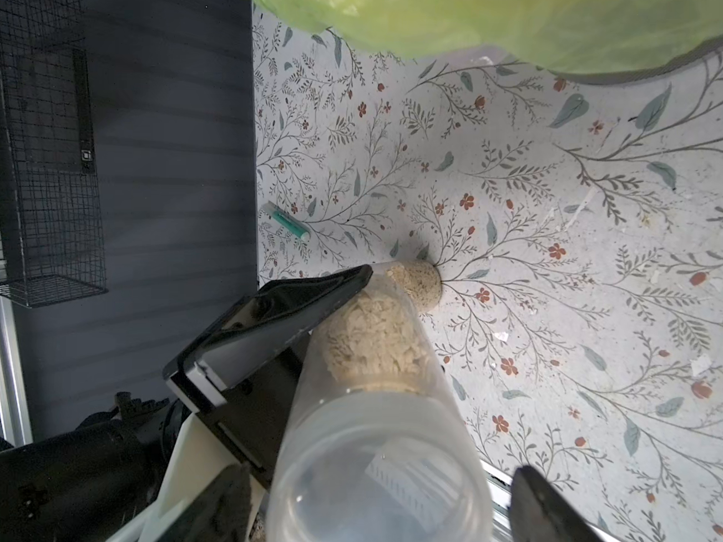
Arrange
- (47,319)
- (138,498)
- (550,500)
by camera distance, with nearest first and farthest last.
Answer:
(550,500), (138,498), (47,319)

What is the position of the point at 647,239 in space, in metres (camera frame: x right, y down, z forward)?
(0.227, -0.024, 0.283)

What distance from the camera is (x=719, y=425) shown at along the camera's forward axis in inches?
10.33

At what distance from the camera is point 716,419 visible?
0.26m

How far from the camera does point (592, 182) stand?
1.010ft

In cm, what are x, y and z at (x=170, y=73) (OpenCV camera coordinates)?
(-31.8, -31.0, 65.1)

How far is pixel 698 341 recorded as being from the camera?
0.27 metres

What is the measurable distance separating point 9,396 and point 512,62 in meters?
0.78

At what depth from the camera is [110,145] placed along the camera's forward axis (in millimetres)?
613

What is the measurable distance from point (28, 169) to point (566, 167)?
0.67 meters

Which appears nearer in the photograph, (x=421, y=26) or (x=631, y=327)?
(x=421, y=26)

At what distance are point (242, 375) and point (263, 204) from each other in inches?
22.99

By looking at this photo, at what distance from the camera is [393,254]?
1.596 feet

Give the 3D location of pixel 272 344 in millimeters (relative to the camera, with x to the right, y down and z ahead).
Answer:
(-38, 30, 163)

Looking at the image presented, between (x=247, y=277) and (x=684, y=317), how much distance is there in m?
0.72

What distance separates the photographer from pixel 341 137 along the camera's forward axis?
1.754 feet

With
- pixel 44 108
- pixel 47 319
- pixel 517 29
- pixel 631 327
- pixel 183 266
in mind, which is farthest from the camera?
pixel 183 266

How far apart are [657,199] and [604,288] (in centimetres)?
7.7

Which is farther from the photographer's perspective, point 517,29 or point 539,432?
point 539,432

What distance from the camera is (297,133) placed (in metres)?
0.61

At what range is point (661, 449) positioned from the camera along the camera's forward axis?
291 millimetres

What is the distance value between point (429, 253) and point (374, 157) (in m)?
0.14
